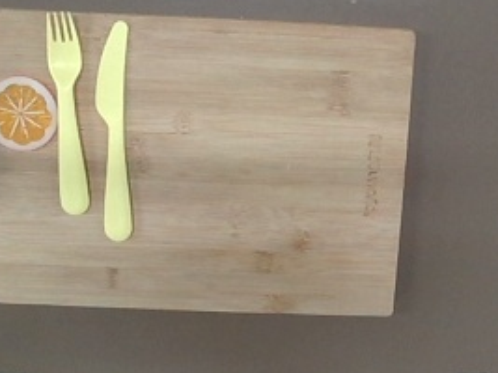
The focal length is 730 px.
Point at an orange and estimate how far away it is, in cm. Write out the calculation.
Position in the image: (19, 105)
Edge pixels: (19, 77), (19, 150)
Size in pixels = 150 - 77 = 73 px
True size ~ 5.7 cm
Distance = focal length * true size / size in pixels = 730 * 5.7 / 73 = 57.0 cm
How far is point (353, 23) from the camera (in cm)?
57.4
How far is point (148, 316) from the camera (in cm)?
60.5
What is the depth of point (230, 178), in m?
0.58
